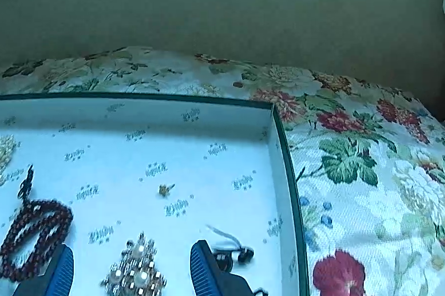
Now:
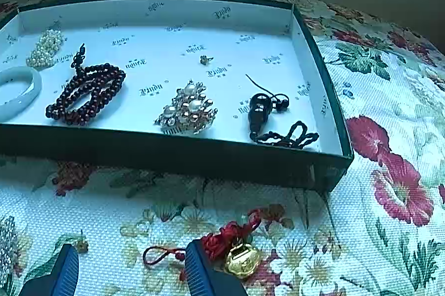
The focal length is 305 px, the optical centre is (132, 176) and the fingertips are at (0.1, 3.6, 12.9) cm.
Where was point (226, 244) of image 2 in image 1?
out of view
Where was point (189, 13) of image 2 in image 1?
[153, 115]
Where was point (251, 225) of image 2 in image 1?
out of view
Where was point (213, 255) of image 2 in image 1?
out of view
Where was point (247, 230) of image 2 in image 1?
out of view
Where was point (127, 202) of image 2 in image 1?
out of view
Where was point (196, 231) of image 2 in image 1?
out of view
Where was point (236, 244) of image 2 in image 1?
out of view
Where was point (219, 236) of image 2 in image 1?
out of view
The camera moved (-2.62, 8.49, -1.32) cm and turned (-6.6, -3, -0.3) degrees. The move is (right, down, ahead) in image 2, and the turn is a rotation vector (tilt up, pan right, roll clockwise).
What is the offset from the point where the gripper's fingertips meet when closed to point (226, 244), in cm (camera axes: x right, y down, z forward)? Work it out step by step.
Match in image 1: out of view, so can't triangulate
Depth by eye: about 14.4 cm
Right of the camera: about 4.7 cm
Down from the camera: about 3.4 cm
From the fingertips = (right, down, depth) - fingertips = (4.7, 3.4, 14.4) - (0.1, 3.6, 12.9) = (4.6, -0.2, 1.5) cm
Would the fingertips close on that exact spot? maybe
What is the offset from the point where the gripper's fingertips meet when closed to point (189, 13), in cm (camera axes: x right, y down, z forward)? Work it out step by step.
Match in image 1: (153, 115)
Lens distortion: too large to triangulate
Depth by eye: about 28.6 cm
Right of the camera: about 6.1 cm
Down from the camera: about -17.3 cm
From the fingertips = (right, down, depth) - fingertips = (6.1, -17.3, 28.6) - (0.1, 3.6, 12.9) = (6.0, -20.9, 15.7) cm
Would the fingertips close on that exact spot? no
